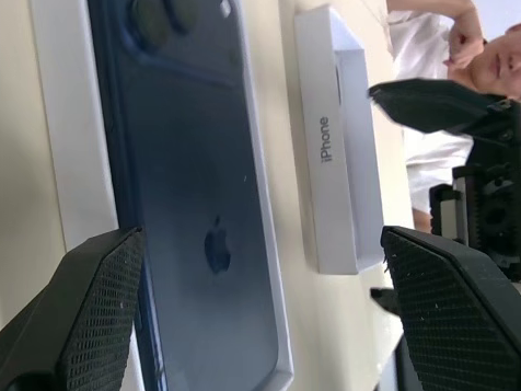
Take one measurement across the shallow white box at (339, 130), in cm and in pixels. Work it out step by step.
Actual size: about 17.9 cm
Edges: (327, 6), (353, 272)
Size in pixels = sqrt((353 - 327)^2 + (272 - 6)^2) = 267 px
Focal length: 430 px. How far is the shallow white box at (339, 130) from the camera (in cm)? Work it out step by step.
Depth = focal length * actual size / size in pixels = 430 * 17.9 / 267 = 28.8 cm
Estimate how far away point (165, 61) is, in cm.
13.1
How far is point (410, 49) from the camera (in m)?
0.93
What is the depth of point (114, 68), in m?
0.11
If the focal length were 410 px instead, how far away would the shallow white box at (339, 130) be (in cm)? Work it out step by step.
Depth = focal length * actual size / size in pixels = 410 * 17.9 / 267 = 27.5 cm
